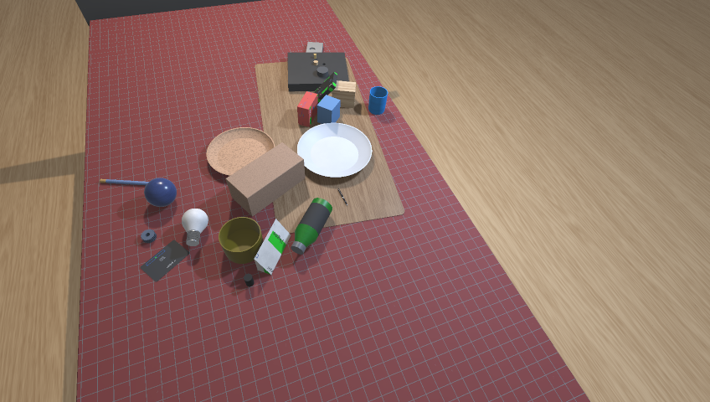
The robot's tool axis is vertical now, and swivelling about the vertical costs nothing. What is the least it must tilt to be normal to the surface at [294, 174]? 90°
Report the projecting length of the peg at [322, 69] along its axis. 1.6 cm
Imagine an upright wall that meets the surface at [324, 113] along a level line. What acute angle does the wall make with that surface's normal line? 89°
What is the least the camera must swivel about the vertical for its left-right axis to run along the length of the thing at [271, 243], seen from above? 72°
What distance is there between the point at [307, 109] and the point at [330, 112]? 6.2 cm
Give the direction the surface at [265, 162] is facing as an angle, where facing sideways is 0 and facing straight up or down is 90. 90°
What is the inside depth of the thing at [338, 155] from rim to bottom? 1.9 cm
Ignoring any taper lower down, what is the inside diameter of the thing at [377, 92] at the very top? 4.9 cm
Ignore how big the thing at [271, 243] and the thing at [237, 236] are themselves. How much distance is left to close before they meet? 1.1 cm
